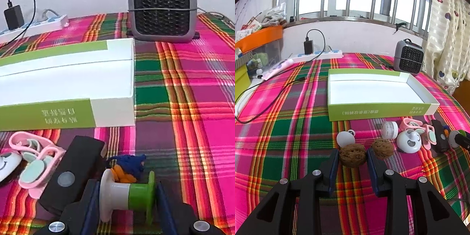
Query: what depth is the spool at (127, 197) at
No need to be exact.
Result: ~11 centimeters
Query: Which object, pixel (172, 143) or pixel (123, 30), has more distance to the camera?
Result: pixel (123, 30)
Query: What's the range from the camera to pixel (127, 209)? No need to be exact.
Result: ~12 centimeters
Query: Along the viewing direction, how far away is pixel (104, 150)? No need to be exact.
Result: ~18 centimeters
Query: depth from camera for pixel (53, 171)
No need to be exact.
Result: ~16 centimeters
Query: pixel (45, 5) or pixel (8, 227) nearer to camera
Result: pixel (8, 227)
Query: Measure how far the spool at (127, 197) and pixel (8, 227) are from each other. No need to be exact.
Result: ~10 centimeters
